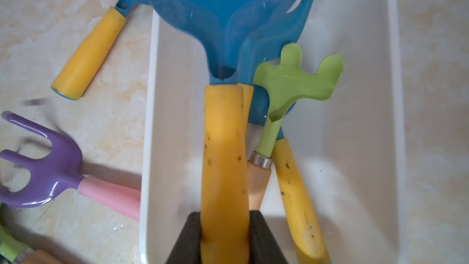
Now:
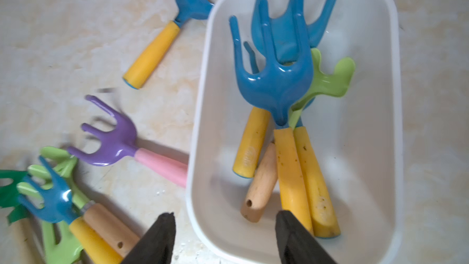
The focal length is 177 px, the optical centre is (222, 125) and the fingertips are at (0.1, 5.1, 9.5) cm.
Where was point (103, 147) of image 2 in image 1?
[34, 181]
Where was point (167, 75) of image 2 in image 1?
[116, 79]
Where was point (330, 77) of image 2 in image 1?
[313, 77]
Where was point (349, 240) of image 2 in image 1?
out of view
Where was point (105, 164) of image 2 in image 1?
[38, 203]
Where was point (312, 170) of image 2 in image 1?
[297, 192]
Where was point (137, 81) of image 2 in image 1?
[73, 89]
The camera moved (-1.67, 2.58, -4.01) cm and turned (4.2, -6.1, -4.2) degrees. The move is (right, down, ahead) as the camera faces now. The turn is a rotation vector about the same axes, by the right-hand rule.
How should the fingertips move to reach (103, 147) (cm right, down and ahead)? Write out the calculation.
Match in image 1: (34, 181)
Lens distortion: small
Without the rotation = (34, 181) rotated by (-4.2, 6.1, 4.2) degrees = (63, 177)
Shift in x = 63 - 103 = -40 px
Pixels from centre = 63 - 222 = -159 px
Depth = (focal length * move right - pixels from centre * move ahead) / shift = (177 * (-1.67) - (-159) * (-4.01)) / (-40) = (-295.59 - 637.59) / (-40) = -933.18 / (-40) = 23.3 cm
Right of the camera ~ -15.7 cm
Down from the camera ~ 2.7 cm
From the fingertips = (right, down, depth) - fingertips = (-15.7, 2.7, 23.3) - (0.1, 5.1, 9.5) = (-15.8, -2.4, 13.8) cm
Between the fingers? no
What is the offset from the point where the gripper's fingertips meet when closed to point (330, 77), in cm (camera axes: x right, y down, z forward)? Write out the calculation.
Match in image 1: (313, 77)
Lens distortion: small
Without the rotation = (313, 77) rotated by (-4.2, 6.1, 4.2) degrees = (340, 96)
Shift in y = 96 - 77 = 19 px
Pixels from centre = 96 - 125 = -29 px
Depth = (focal length * move down - pixels from centre * move ahead) / shift = (177 * 2.58 - (-29) * (-4.01)) / 19 = (456.66 - 116.29) / 19 = 340.37 / 19 = 17.9 cm
Right of the camera ~ 10.9 cm
Down from the camera ~ -4.5 cm
From the fingertips = (right, down, depth) - fingertips = (10.9, -4.5, 17.9) - (0.1, 5.1, 9.5) = (10.8, -9.6, 8.4) cm
Between the fingers? no
